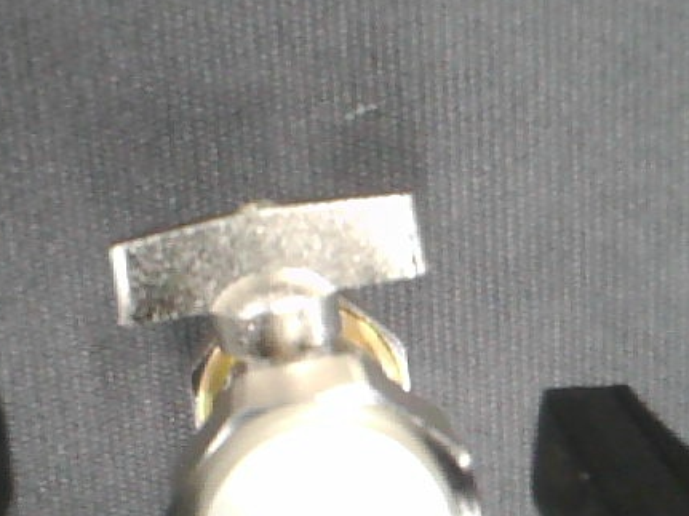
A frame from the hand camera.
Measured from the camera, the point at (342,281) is 12.5 centimeters away.
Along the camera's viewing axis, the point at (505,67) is 16.8 centimeters out.
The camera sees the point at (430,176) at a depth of 17.1 centimeters.
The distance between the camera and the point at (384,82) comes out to 16.4 centimeters.
